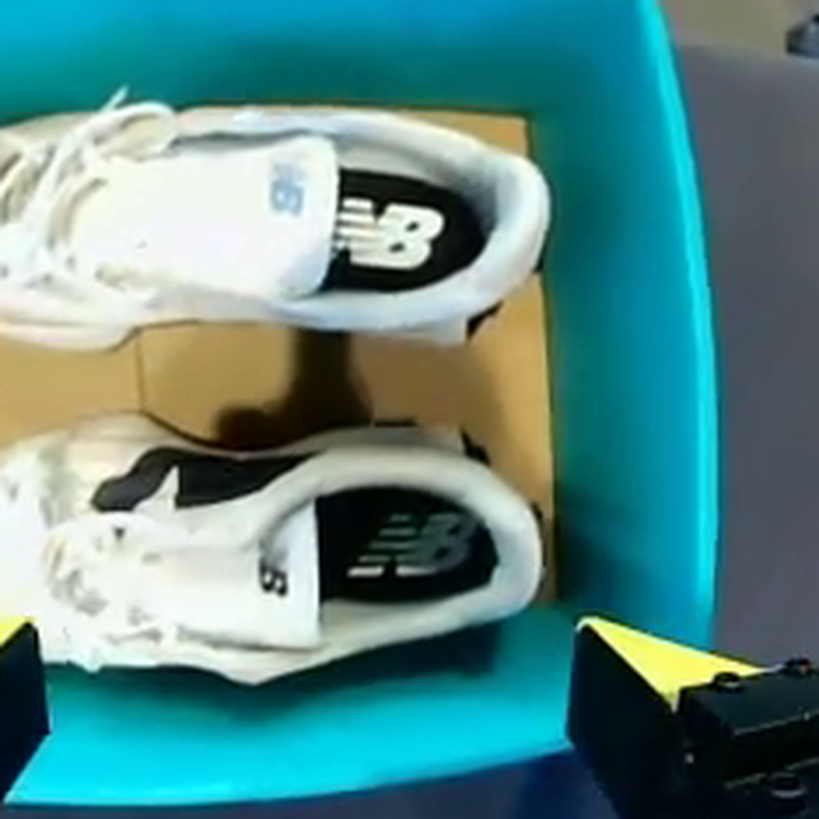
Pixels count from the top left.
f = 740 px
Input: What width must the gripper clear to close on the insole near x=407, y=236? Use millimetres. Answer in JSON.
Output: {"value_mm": 56}
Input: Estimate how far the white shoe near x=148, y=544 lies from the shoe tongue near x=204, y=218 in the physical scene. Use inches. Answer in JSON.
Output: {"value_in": 4.7}
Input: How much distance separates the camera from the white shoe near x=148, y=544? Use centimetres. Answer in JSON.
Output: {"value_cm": 26.2}
